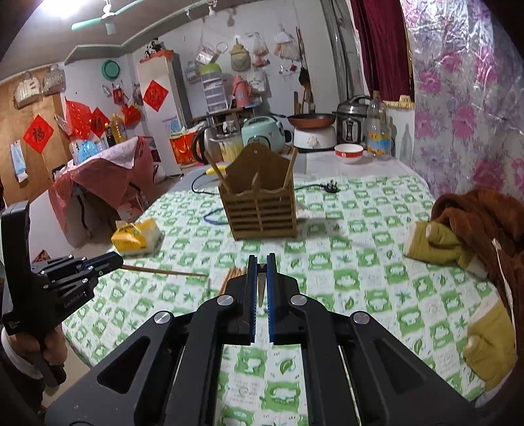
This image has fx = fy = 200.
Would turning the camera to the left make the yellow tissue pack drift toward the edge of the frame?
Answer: no
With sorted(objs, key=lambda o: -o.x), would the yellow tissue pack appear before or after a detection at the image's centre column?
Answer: after
